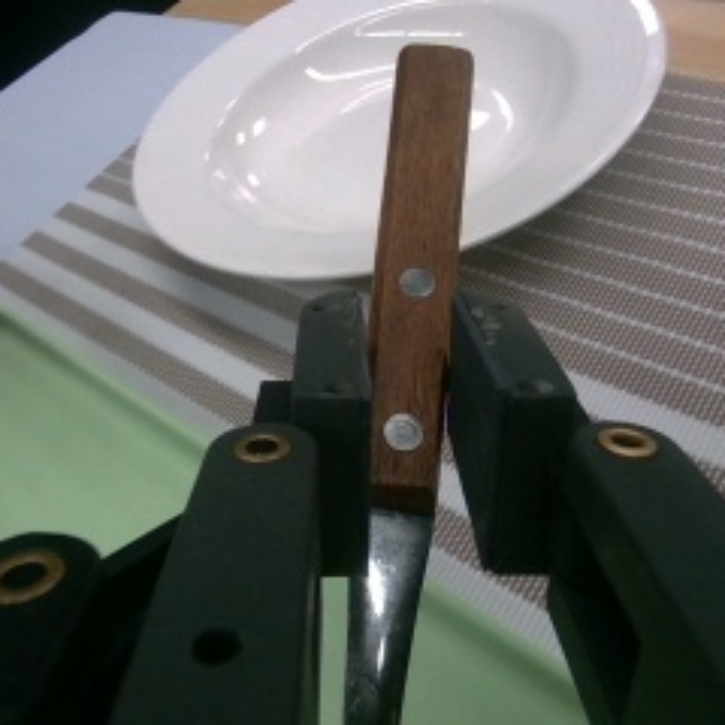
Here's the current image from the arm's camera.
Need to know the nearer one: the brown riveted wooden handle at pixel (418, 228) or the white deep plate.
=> brown riveted wooden handle
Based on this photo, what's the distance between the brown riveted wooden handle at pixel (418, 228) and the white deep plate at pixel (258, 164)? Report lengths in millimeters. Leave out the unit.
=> 210
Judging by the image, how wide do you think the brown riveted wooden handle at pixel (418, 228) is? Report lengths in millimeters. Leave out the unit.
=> 12
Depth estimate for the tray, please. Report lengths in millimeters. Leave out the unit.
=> 238
